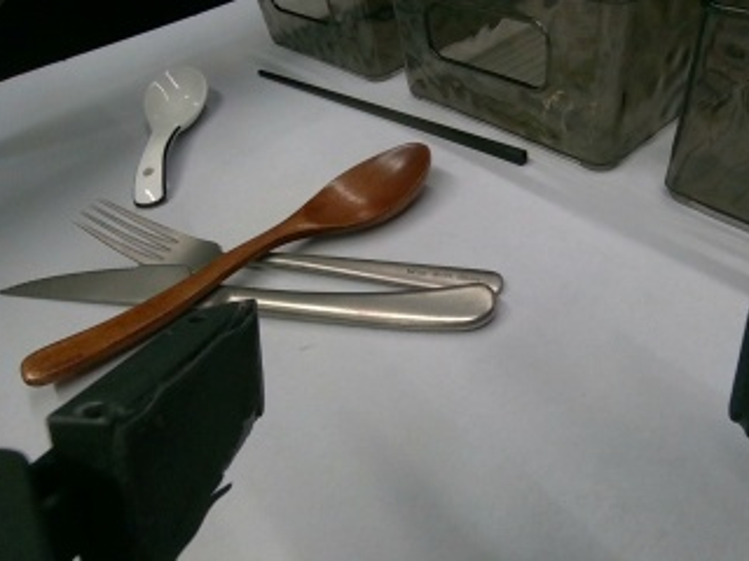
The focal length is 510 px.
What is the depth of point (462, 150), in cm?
26.5
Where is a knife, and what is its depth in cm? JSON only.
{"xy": [452, 309], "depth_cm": 18.5}
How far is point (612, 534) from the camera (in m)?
0.131
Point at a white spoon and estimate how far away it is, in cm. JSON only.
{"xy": [176, 89], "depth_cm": 33.6}
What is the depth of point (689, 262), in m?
0.191
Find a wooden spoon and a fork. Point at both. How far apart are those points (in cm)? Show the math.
Wooden spoon: at (366, 195), depth: about 22.4 cm
Fork: at (153, 244), depth: about 24.2 cm
Gap across the image: about 10.7 cm
Depth gap = 24.2 - 22.4 = 1.8 cm
Total distance = sqrt(gap across the image^2 + depth gap^2) = sqrt(10.7^2 + 1.8^2) = 10.9 cm
